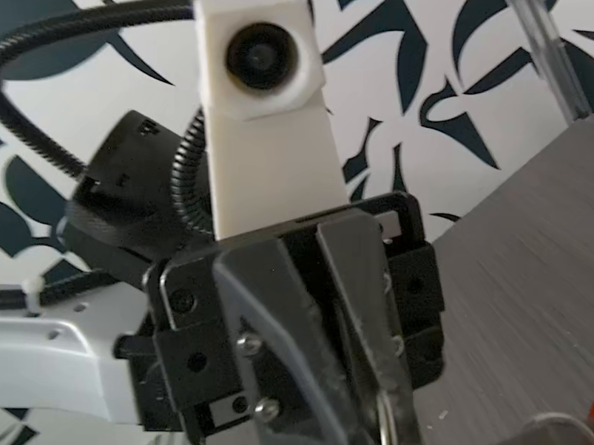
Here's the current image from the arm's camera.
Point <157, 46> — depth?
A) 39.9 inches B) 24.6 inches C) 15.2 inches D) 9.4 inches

B

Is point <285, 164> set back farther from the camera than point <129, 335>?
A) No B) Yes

A

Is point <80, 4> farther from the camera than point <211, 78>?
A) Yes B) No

A

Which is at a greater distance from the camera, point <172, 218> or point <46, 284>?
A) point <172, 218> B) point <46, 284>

B

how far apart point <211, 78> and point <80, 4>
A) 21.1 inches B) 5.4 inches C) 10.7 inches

A

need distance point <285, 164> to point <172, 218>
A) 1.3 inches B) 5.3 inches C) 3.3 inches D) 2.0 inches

C

